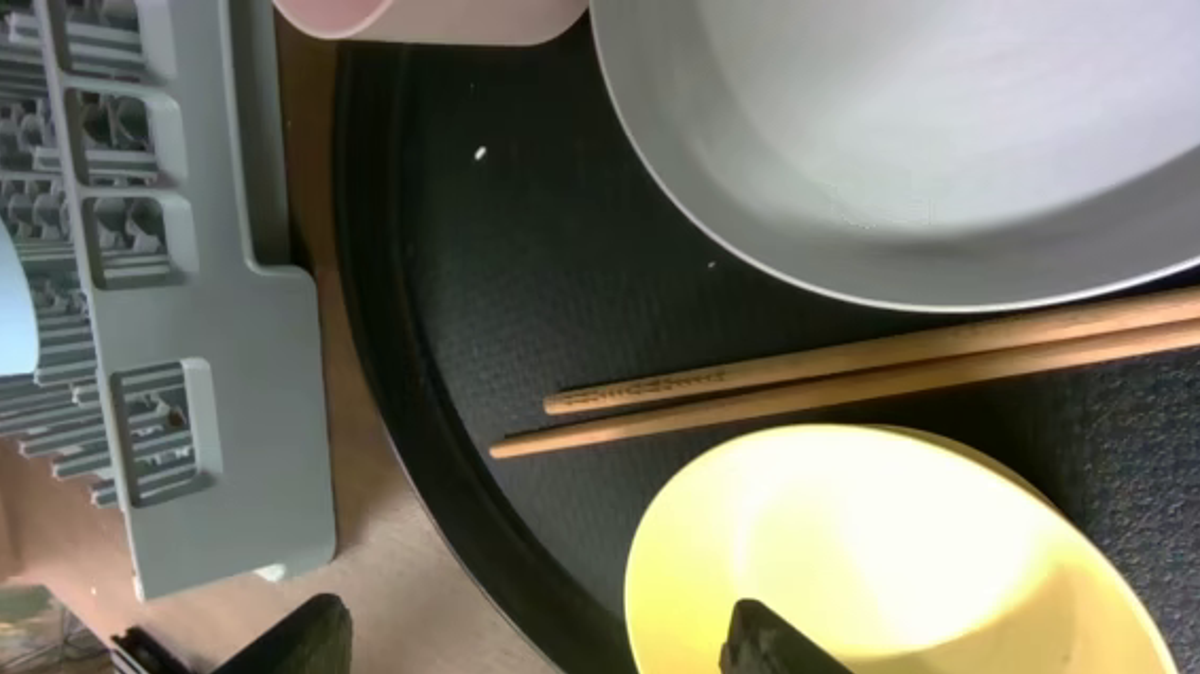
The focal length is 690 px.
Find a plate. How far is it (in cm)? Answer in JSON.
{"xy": [942, 155], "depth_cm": 16.7}
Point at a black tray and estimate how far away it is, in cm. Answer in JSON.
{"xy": [541, 285], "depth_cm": 25.4}
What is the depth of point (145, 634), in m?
0.610
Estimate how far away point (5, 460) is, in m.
0.782
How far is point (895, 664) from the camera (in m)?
0.198
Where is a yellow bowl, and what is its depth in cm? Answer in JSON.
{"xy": [861, 526], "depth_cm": 19.5}
